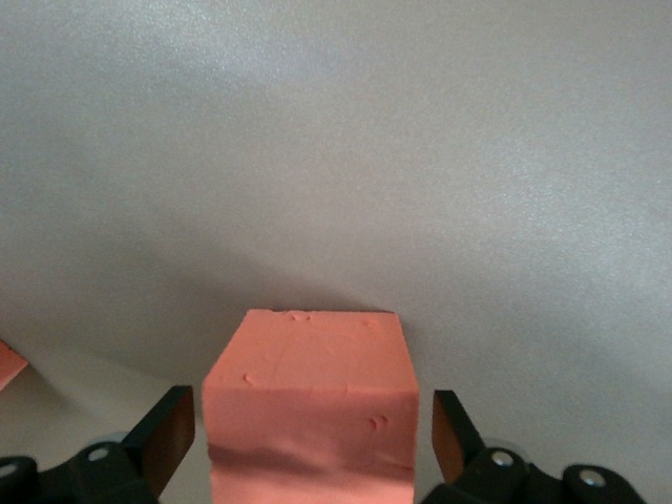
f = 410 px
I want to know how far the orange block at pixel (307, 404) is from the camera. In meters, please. 0.114
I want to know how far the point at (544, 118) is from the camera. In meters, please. 0.152
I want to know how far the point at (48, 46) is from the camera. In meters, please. 0.147
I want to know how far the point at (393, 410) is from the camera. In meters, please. 0.114
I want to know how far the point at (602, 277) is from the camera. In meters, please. 0.166
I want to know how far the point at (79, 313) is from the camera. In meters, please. 0.171
